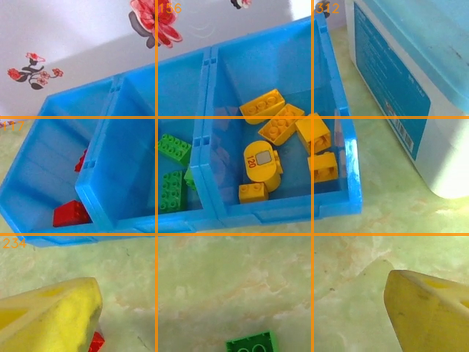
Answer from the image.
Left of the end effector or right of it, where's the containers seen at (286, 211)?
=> right
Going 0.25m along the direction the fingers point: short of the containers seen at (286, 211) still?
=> no
